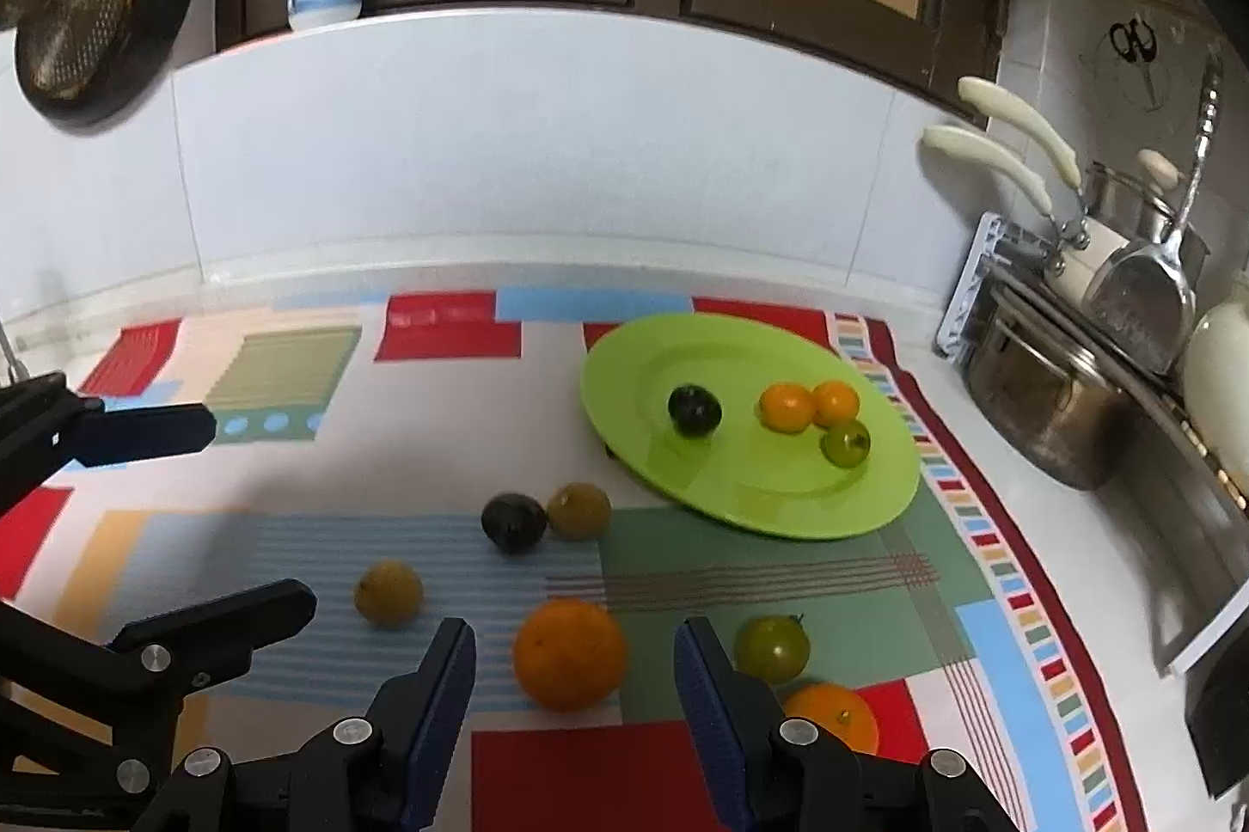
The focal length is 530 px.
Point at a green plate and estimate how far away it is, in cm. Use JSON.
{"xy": [750, 476], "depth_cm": 28.2}
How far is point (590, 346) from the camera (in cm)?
37.8
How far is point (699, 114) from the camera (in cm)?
32.0
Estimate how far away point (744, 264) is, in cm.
40.7
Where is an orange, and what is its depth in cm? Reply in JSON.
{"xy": [568, 647], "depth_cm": 17.1}
